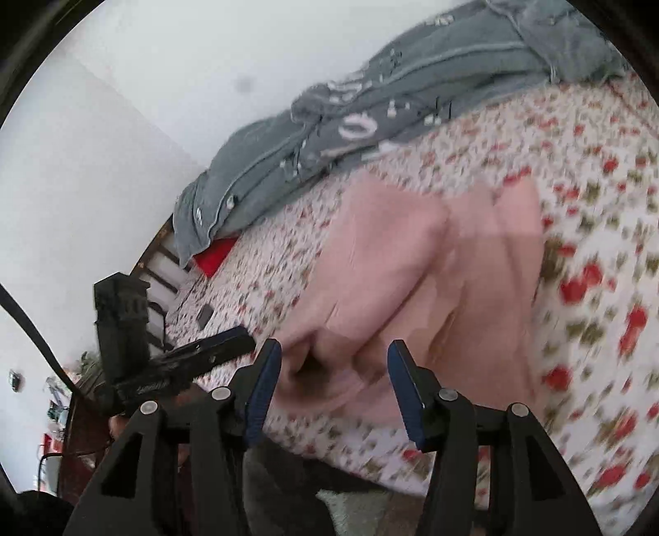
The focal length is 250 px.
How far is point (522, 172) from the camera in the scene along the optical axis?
212mm

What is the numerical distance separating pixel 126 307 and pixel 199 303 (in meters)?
0.830

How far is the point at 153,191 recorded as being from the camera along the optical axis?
1030 millimetres

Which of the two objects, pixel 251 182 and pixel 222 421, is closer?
pixel 222 421

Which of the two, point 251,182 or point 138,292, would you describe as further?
point 251,182

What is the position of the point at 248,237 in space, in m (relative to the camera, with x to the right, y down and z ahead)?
(-0.341, -0.172, 0.953)

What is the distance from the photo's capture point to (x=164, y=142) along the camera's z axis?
3.553ft

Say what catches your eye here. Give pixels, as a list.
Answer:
- garment (412, 280)

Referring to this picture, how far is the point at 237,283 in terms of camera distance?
27.19 inches

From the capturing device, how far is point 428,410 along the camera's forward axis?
71mm

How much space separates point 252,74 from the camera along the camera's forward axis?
72.5 cm

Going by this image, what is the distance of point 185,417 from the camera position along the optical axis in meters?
0.064

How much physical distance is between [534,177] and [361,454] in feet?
1.133

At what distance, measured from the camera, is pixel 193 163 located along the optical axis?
4.036 feet

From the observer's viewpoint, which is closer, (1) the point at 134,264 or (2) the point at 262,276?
(2) the point at 262,276

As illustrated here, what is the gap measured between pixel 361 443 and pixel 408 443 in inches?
2.12

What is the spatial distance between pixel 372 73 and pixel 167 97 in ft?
3.742

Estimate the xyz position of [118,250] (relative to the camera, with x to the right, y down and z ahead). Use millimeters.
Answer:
(-1024, -148, 869)
